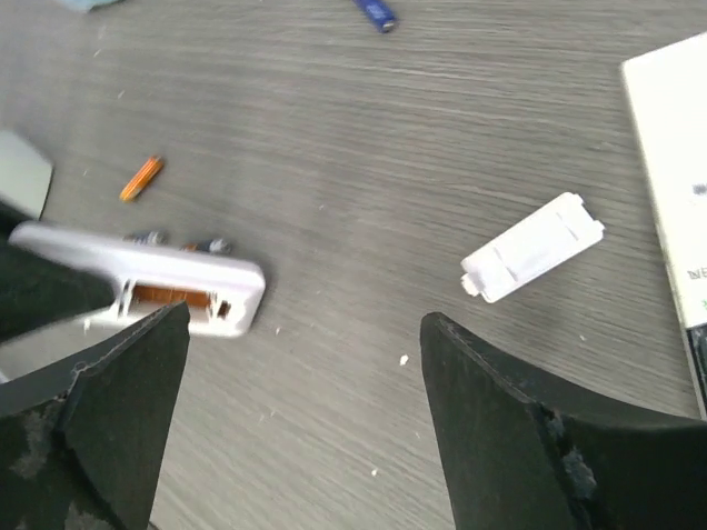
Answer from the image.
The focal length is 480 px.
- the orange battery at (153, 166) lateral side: left
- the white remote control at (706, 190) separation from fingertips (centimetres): 14.5
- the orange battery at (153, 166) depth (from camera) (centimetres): 34.5
